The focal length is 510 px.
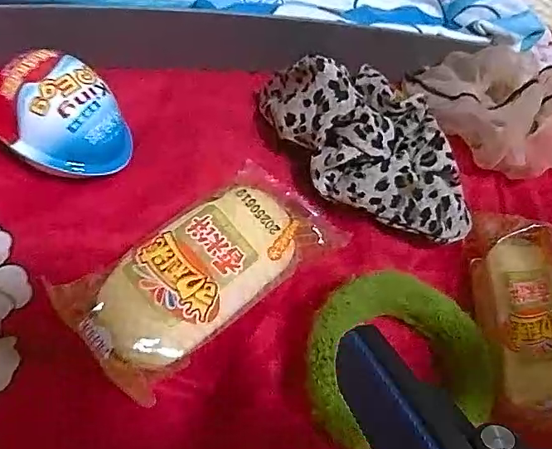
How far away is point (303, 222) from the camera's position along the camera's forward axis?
7.60 inches

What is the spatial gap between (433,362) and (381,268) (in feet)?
0.147

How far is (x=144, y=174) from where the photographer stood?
20.7 cm

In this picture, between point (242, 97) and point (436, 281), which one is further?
point (242, 97)

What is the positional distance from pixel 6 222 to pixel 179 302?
77 mm

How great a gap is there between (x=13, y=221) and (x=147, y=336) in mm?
74

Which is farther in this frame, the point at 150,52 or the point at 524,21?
the point at 524,21

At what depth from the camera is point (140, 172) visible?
0.207 m

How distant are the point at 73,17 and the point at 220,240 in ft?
0.417

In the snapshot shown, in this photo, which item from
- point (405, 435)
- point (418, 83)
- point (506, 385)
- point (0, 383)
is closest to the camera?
point (405, 435)

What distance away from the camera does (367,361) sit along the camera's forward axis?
10.5cm

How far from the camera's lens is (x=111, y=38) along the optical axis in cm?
22.3

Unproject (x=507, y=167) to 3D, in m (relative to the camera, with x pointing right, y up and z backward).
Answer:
(0.125, 0.026, -0.251)

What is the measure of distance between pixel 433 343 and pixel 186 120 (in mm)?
146

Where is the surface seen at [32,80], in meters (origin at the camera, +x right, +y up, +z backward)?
(-0.092, 0.056, -0.175)

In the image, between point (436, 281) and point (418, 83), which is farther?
point (418, 83)

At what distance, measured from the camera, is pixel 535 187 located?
0.270 metres

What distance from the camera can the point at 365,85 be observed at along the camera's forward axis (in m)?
0.232

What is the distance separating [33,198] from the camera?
0.606 ft

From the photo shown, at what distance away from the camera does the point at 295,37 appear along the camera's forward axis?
250 millimetres

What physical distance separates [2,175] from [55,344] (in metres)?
0.076

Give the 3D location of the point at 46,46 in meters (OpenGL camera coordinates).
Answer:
(-0.107, 0.085, -0.215)

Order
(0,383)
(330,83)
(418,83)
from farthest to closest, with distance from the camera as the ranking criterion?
1. (418,83)
2. (330,83)
3. (0,383)
